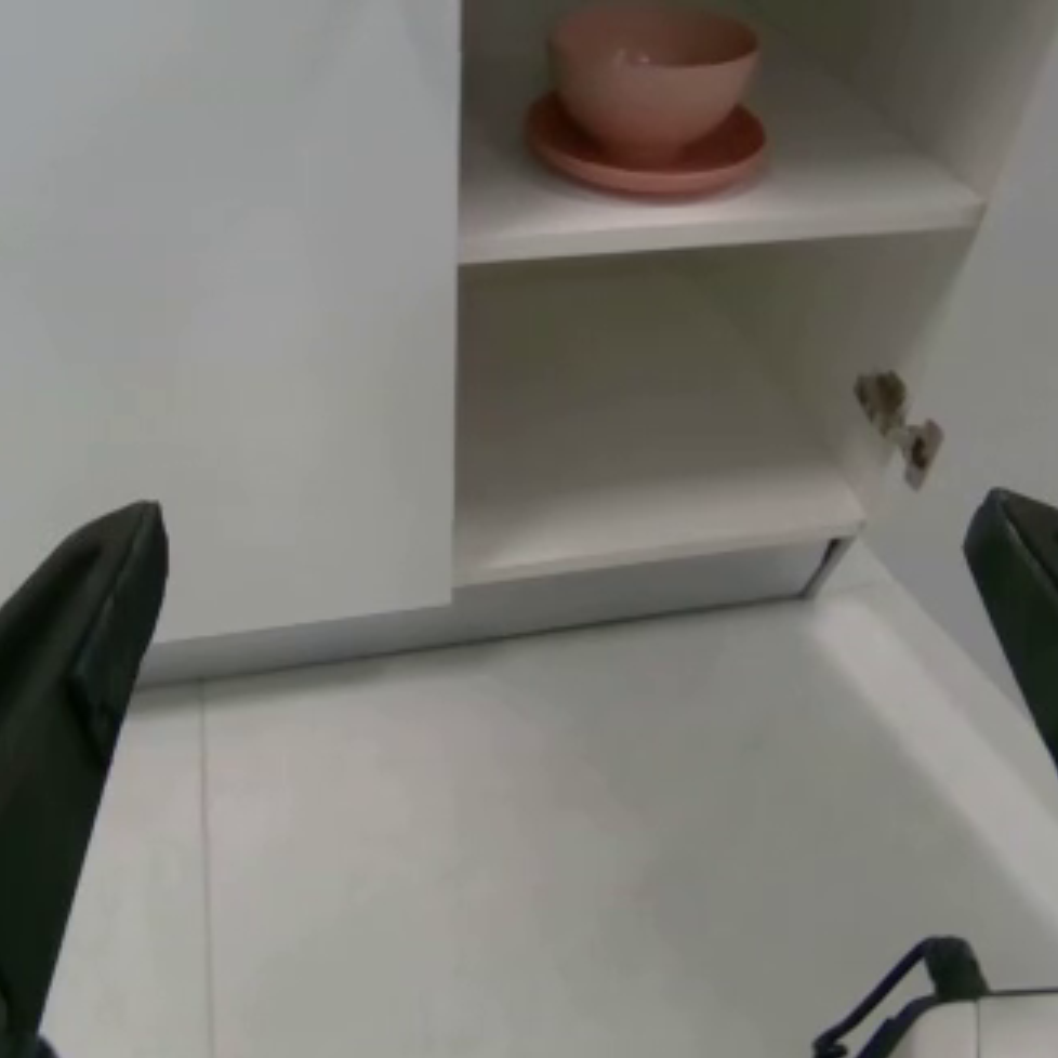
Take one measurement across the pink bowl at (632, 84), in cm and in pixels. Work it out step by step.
Physical size ≈ 11.6 cm
Edges: (556, 84), (744, 84)
Size in pixels = 744 − 556 = 188 px
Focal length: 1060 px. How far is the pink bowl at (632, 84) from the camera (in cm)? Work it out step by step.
Distance from the camera = focal length × physical size ÷ size in pixels = 1060 × 11.6 ÷ 188 = 65.4 cm
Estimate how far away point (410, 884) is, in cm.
73.2
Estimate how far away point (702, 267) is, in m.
1.037
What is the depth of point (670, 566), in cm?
87.2
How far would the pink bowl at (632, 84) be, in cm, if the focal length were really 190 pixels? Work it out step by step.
Distance from the camera = focal length × physical size ÷ size in pixels = 190 × 11.6 ÷ 188 = 11.7 cm
